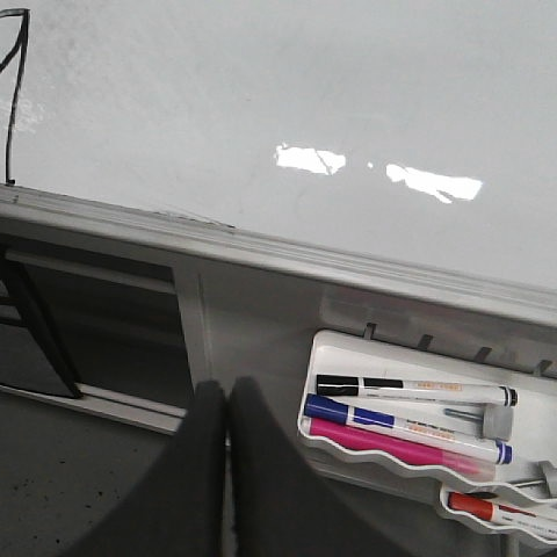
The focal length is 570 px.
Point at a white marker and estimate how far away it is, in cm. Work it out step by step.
Position in the image: (330, 385)
Endpoints: (317, 384), (517, 396)
Size in pixels = √((517 − 317)² + (396 − 384)²) = 200 px
Physical size ≈ 14.6 cm
Distance from the camera = focal length × physical size / size in pixels = 570 × 14.6 / 200 = 41.6 cm
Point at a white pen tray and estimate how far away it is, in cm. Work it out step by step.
Position in the image: (554, 417)
Endpoints: (440, 480), (466, 363)
Size in pixels = √((466 − 440)² + (480 − 363)²) = 120 px
Physical size ≈ 8.7 cm
Distance from the camera = focal length × physical size / size in pixels = 570 × 8.7 / 120 = 41.3 cm
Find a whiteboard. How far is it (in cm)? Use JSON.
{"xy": [414, 132], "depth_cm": 28.5}
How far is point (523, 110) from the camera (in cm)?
27.2
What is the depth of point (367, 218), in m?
0.30
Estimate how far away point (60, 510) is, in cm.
105.6
